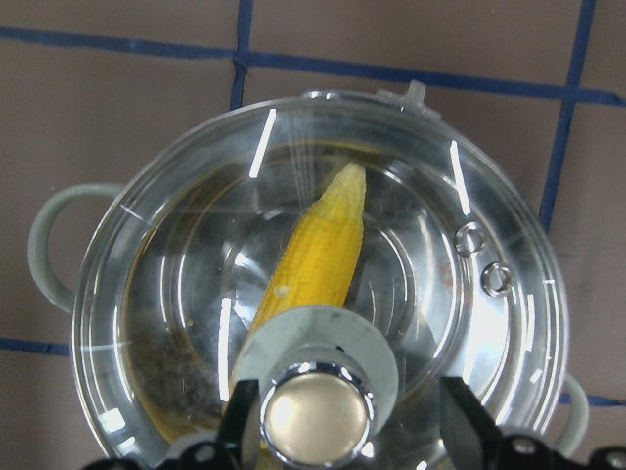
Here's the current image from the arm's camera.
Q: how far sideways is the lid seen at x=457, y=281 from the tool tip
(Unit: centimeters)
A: right: 8 centimeters
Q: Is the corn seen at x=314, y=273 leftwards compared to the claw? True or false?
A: true
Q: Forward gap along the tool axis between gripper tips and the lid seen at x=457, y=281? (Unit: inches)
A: 5 inches
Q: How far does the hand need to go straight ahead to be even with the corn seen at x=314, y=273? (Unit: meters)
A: 0.11 meters
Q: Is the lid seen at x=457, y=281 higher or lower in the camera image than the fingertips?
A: higher
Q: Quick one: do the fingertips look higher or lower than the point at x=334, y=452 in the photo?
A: higher
